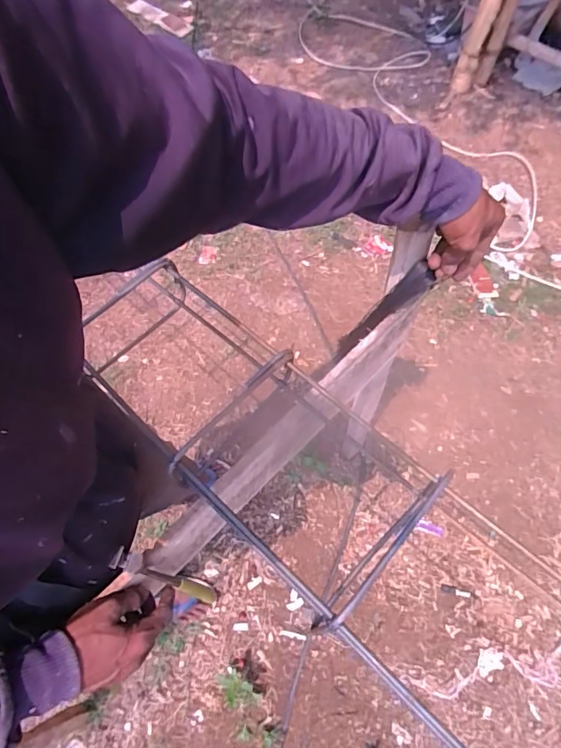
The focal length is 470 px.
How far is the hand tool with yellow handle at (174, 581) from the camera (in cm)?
53.5
